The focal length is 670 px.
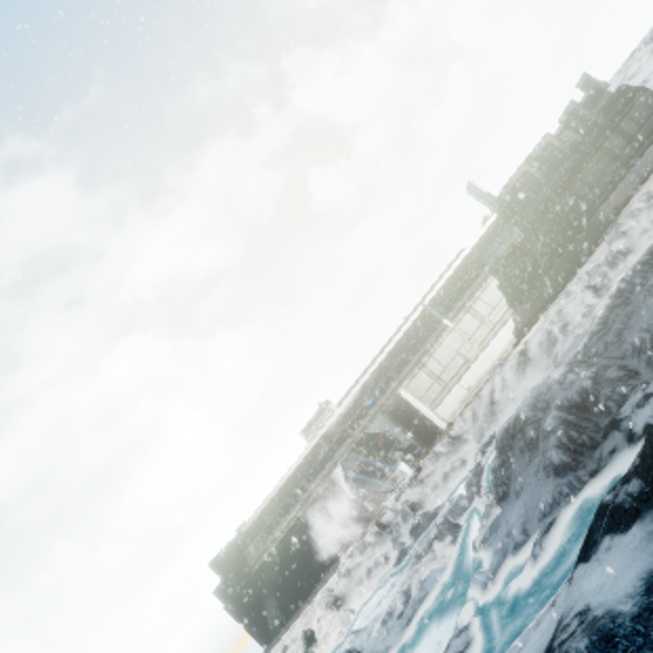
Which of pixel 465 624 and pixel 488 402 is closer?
pixel 465 624

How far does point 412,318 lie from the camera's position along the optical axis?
120 ft

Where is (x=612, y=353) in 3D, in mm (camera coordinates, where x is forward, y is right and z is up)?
(16786, 6672, -486)

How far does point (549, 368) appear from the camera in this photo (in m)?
27.0

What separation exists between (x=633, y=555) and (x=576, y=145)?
27.1 m

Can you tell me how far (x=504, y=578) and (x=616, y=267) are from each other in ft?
51.9

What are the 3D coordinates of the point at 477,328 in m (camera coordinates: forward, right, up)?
(33.07, 7.08, 0.17)

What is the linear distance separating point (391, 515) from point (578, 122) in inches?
838

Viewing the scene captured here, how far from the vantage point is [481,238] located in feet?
117

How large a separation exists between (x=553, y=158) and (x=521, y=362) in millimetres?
11794

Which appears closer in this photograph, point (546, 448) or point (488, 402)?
point (546, 448)

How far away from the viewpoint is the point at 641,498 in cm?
1078

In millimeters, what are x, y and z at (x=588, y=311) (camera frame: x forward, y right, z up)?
(26532, 9800, 791)

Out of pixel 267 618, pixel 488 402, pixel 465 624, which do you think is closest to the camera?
pixel 465 624

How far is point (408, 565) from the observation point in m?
24.9

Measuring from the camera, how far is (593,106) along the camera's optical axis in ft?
145

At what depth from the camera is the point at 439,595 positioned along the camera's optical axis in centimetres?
1956

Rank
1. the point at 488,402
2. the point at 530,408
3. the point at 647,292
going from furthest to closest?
the point at 488,402, the point at 530,408, the point at 647,292

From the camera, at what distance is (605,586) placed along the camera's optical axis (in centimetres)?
998

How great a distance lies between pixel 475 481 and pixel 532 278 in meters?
11.9

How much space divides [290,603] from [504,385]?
15.4m

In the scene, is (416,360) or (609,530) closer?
(609,530)

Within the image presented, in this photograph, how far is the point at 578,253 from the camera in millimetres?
32277
